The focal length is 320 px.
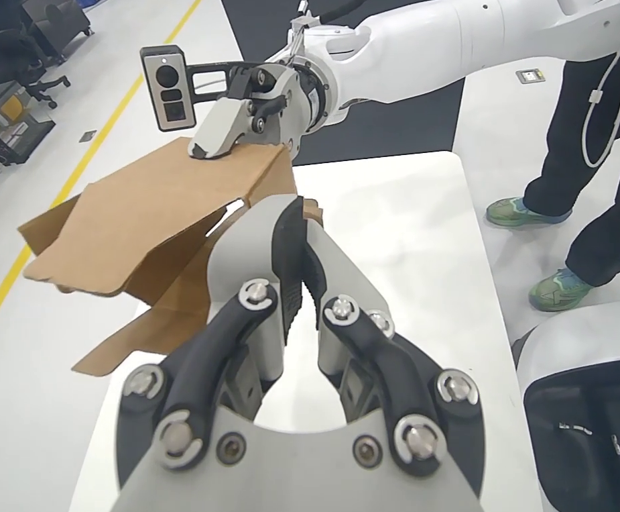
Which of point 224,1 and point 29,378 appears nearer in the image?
point 224,1

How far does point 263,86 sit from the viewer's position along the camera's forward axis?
0.206m

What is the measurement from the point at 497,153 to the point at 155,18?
3.850 m

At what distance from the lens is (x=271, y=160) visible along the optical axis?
0.174 metres

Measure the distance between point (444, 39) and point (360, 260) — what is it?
1.086 ft

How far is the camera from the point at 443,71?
1.021 feet

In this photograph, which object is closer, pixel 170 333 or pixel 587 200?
pixel 170 333

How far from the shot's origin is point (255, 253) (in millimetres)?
99

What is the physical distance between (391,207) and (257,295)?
20.46 inches

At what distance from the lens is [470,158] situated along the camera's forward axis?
1.450 meters

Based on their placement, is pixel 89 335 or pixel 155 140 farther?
pixel 155 140

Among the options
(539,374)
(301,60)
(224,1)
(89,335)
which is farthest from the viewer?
(89,335)

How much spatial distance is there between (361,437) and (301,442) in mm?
12

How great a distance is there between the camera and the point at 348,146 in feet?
4.383

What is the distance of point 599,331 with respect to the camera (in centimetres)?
71.6

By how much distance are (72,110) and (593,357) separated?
11.533 feet

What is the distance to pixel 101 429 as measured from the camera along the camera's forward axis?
48.6 centimetres

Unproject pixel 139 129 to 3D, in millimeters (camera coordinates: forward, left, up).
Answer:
(2088, 1186, 876)

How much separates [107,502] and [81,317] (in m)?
1.242

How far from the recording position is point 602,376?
0.691 m

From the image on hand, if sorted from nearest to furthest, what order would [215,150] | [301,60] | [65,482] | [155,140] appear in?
[215,150] < [301,60] < [65,482] < [155,140]

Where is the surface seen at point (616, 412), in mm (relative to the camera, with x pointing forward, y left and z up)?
(684, -660, -338)

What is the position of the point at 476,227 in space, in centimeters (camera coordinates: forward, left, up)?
(52.1, -26.9, 4.7)
